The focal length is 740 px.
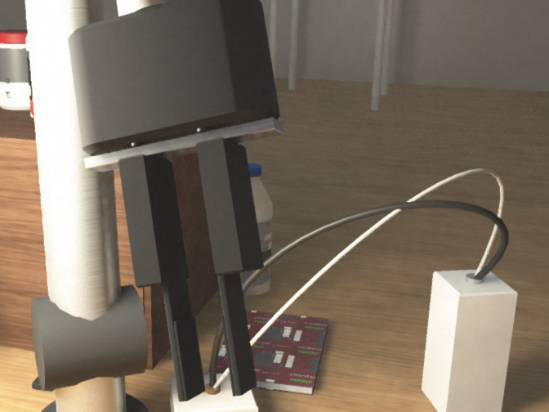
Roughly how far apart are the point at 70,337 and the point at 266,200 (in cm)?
47.1

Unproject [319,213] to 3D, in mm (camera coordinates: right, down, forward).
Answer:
(88, 15, 1478)

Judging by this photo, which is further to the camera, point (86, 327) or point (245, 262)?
point (86, 327)

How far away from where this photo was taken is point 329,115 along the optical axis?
2535 mm

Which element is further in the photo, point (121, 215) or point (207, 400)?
point (121, 215)

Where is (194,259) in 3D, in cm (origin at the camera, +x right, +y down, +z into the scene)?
(-10.6, 7.1, 98.5)

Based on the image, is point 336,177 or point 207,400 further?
point 336,177

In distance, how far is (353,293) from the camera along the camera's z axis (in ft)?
3.645

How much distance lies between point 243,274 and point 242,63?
762mm

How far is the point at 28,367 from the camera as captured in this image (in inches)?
34.15

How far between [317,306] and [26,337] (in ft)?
1.312

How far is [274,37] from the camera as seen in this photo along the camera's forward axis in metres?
2.664

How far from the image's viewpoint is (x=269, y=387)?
33.18 inches

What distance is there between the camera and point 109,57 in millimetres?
352

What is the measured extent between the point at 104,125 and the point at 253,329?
2.111 ft

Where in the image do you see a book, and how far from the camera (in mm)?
[283, 351], 907 mm

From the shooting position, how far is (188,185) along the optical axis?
0.930m

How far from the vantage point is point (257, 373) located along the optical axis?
85.6cm
